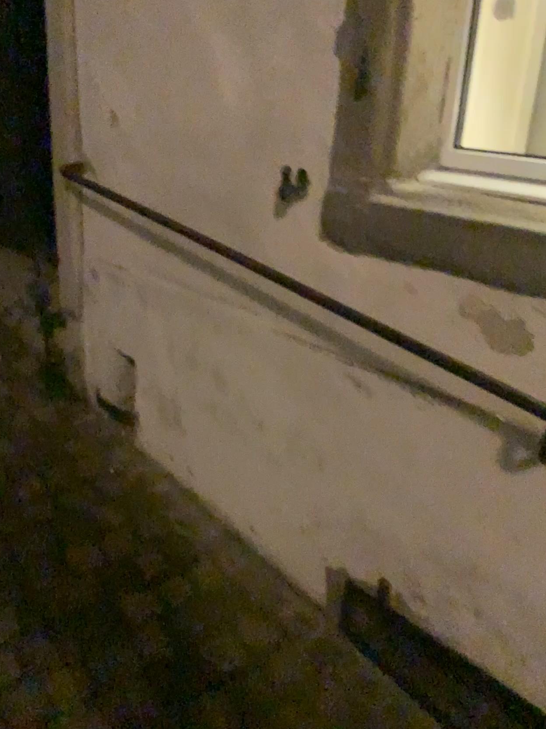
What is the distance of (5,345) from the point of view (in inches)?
94.8

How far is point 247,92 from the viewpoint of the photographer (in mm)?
1560

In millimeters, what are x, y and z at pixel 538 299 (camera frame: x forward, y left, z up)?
(1158, -440, 107)

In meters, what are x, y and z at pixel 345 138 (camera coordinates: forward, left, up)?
(1.41, -0.15, 0.45)

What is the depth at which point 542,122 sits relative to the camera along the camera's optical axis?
2.00m

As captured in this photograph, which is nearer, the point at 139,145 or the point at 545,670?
the point at 545,670

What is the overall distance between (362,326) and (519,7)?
3.24 ft

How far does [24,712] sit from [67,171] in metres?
1.50

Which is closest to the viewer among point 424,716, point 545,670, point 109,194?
point 545,670

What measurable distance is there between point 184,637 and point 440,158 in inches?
46.1

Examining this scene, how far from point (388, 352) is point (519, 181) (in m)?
0.42

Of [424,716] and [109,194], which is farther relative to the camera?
[109,194]

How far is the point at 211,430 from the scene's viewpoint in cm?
189

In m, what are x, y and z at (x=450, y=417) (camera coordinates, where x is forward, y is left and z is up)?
(1.32, -0.33, -0.10)

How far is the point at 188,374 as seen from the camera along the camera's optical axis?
1.92 metres

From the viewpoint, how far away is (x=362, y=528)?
155 centimetres

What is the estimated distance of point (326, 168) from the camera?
4.74 ft

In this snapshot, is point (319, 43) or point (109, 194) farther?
point (109, 194)

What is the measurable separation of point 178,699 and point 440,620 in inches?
22.0

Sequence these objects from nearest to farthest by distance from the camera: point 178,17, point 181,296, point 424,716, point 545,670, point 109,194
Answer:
point 545,670 → point 424,716 → point 178,17 → point 181,296 → point 109,194

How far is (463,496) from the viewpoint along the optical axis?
4.37 feet

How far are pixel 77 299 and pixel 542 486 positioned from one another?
164 cm

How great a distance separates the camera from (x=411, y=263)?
1.34 meters
